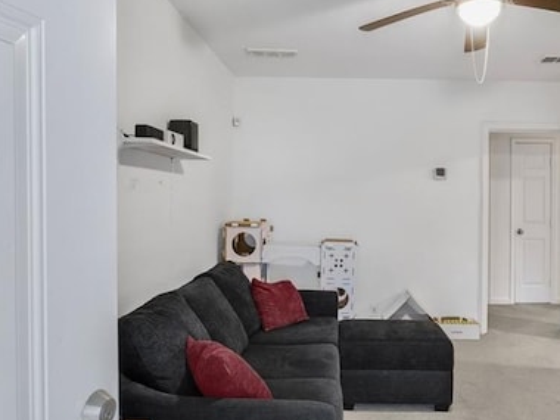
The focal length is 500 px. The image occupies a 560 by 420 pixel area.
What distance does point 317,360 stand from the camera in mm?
2661

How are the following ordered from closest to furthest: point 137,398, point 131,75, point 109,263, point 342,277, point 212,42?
point 109,263
point 137,398
point 131,75
point 212,42
point 342,277

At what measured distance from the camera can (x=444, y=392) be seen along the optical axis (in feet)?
9.76

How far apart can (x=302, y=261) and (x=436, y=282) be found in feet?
4.46

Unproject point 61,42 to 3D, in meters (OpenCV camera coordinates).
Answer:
(-0.27, -0.21, 0.67)

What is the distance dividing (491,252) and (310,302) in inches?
134

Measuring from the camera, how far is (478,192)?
4.72 m

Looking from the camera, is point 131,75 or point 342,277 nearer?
point 131,75

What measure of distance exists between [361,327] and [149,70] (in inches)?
81.8

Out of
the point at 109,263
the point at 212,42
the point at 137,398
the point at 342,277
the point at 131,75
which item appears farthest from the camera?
the point at 342,277

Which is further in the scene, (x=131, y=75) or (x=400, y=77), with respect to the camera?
(x=400, y=77)

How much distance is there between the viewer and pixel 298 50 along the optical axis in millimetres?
4000

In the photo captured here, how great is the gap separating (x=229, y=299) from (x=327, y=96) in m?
2.51

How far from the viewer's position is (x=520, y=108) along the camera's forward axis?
4.69 m

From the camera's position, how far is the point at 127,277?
266 centimetres

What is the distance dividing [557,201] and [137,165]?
4303 mm

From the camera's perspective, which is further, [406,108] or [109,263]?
[406,108]

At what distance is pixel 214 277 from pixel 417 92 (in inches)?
113

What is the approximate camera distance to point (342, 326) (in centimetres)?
339

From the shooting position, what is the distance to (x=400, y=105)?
4816mm

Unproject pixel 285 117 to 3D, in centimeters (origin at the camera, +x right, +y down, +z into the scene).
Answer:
(7, -91, 494)

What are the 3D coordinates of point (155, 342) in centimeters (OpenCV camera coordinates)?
(-47, 51, 199)

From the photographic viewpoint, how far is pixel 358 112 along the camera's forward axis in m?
4.86
